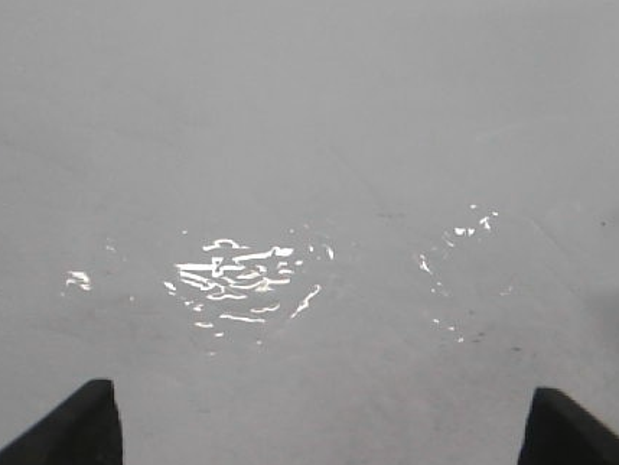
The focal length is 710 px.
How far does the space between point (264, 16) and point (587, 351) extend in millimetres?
186

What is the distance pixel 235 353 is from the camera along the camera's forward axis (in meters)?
0.24

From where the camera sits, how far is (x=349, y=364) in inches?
10.01

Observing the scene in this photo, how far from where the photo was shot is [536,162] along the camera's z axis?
0.924ft

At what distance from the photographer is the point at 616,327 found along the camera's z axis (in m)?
0.30

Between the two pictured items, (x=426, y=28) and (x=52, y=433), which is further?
(x=426, y=28)

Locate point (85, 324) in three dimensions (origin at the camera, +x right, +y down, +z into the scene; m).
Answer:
(-0.069, 0.028, 0.223)

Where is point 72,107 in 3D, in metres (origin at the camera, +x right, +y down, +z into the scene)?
(-0.072, -0.038, 0.220)

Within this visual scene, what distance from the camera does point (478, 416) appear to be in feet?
0.90

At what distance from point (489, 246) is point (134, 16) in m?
0.15

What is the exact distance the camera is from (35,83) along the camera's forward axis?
216 mm

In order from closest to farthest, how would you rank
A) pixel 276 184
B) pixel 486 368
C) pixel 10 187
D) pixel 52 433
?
pixel 52 433 < pixel 10 187 < pixel 276 184 < pixel 486 368

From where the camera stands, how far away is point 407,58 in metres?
0.26

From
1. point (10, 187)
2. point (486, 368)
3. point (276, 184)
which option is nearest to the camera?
point (10, 187)

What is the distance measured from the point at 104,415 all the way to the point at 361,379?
0.537 feet

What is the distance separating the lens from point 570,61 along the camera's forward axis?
0.29 m

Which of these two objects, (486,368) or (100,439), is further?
(486,368)

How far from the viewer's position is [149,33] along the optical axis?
0.23 meters

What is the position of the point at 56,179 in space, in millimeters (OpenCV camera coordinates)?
(-77, -16, 219)

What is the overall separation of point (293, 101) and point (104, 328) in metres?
0.10

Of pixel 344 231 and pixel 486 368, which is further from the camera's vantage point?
pixel 486 368

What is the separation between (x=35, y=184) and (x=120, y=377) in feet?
0.21

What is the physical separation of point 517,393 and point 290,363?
9.7 cm
